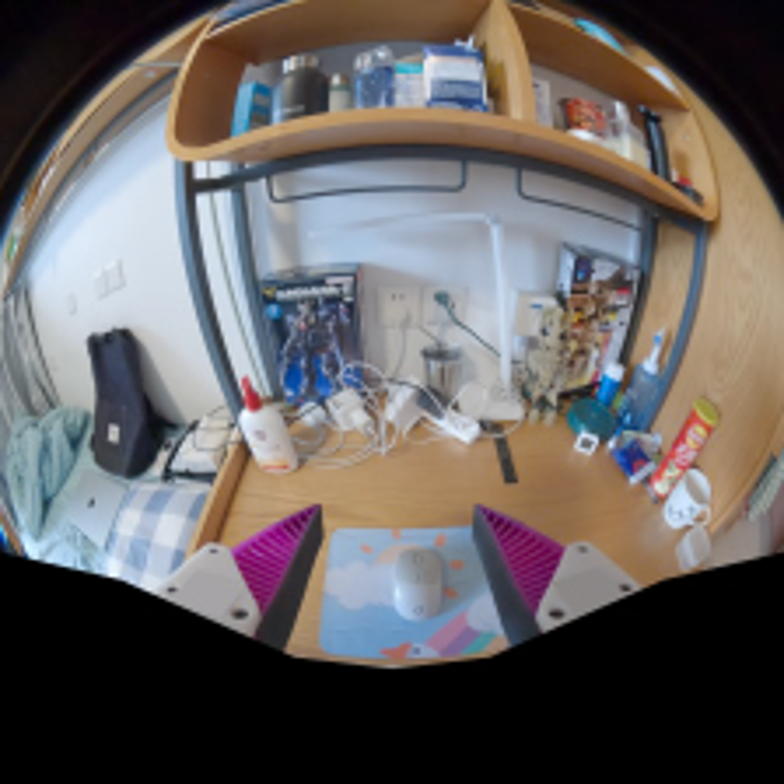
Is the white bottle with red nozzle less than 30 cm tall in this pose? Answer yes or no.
yes
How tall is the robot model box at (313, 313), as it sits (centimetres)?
~30.5 cm
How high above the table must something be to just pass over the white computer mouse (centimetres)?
~4.2 cm
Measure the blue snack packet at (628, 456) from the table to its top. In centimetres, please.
~3.0 cm
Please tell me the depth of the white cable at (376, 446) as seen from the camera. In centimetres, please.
~59.0 cm
